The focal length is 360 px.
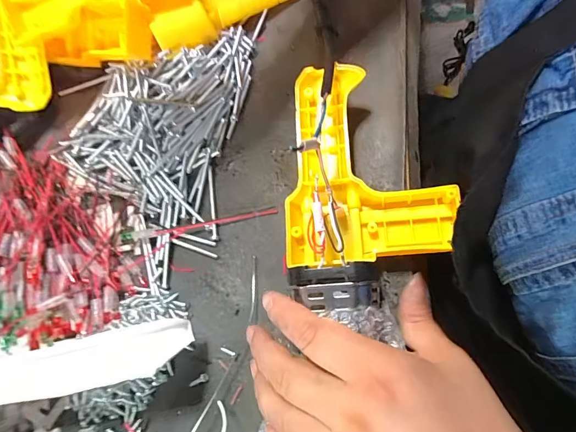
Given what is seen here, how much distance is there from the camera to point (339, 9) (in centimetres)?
33.1

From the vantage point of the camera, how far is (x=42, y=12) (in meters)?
0.330

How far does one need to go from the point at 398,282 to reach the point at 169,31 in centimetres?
27.8

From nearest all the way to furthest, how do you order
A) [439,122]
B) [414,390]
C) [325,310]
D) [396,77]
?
[414,390] → [325,310] → [396,77] → [439,122]

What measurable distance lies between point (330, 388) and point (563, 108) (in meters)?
0.182

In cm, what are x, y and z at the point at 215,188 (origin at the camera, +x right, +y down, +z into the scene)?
(-5.8, -2.2, 30.0)

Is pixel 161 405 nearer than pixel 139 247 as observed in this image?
Yes

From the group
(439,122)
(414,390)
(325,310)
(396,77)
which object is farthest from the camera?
(439,122)

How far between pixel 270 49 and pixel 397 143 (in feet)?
0.497

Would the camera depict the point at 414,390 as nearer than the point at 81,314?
Yes

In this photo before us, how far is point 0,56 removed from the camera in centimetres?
34.3

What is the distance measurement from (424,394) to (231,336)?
0.147 metres

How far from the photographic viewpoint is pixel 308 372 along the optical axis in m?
0.189

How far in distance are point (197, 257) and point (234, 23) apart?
216 millimetres

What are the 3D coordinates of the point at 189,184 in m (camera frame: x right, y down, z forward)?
(-0.080, -0.026, 0.307)

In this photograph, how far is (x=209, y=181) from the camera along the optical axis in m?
0.302

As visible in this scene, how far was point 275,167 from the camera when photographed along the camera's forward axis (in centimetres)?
29.1

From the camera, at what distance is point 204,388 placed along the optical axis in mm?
259

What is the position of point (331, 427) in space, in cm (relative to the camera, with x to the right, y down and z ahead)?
(2.2, 10.4, 17.7)

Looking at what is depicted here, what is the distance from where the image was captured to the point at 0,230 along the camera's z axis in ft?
1.082

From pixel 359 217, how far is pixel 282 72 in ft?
0.517

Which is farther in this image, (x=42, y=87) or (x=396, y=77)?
(x=42, y=87)

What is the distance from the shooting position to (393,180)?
27.3 centimetres
